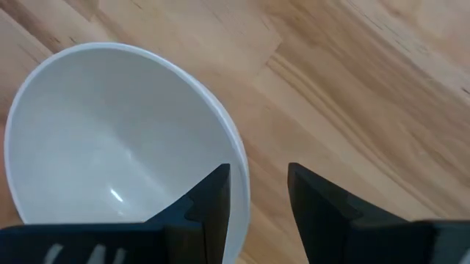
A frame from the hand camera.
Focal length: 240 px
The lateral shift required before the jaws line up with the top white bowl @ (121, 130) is 4.0 in to the left.
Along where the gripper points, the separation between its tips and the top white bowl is 3.0 in.
